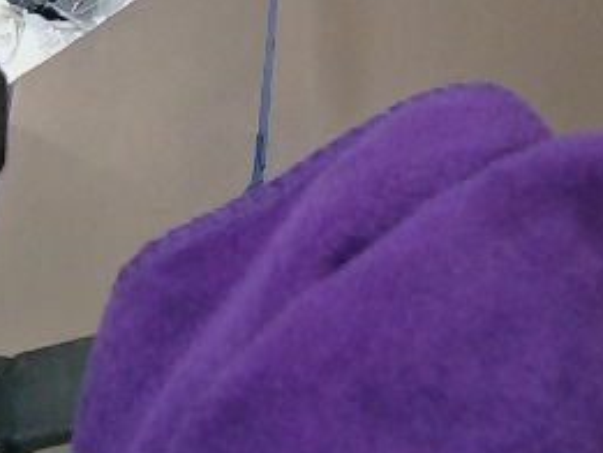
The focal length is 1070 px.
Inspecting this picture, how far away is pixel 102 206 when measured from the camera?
0.852 meters

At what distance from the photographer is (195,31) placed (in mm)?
832

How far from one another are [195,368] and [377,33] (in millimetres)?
541

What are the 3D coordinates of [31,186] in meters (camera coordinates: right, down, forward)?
(-0.247, -0.037, 0.963)

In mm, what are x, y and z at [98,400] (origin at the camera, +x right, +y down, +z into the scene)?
(-30, 25, 156)

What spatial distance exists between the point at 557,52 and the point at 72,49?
569mm

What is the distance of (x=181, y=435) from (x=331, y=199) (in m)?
0.039

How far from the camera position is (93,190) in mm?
874

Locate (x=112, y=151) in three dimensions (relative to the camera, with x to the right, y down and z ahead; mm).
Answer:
(-157, -62, 872)

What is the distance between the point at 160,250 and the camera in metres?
0.161

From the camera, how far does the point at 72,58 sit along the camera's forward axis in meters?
0.989

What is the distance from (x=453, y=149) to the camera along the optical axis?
0.498ft

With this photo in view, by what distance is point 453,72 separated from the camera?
60.4 cm

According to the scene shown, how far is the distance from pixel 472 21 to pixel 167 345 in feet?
1.588

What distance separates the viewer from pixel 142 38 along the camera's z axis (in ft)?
2.939

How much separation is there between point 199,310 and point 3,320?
2.636 feet

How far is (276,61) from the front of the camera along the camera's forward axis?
2.421 feet
